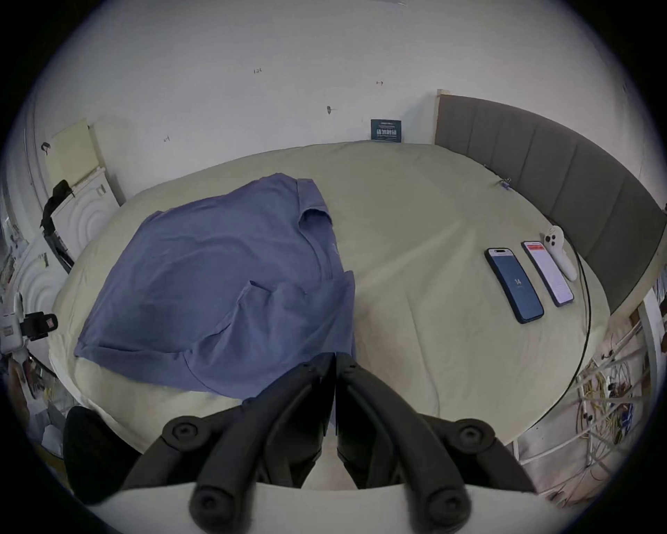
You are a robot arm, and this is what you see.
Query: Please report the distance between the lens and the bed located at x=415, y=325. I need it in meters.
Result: 0.219 metres.
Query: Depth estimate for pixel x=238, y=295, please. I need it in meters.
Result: 0.261 metres.
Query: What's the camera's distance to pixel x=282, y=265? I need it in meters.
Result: 0.291 metres.
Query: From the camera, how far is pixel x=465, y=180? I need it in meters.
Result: 0.460 metres.
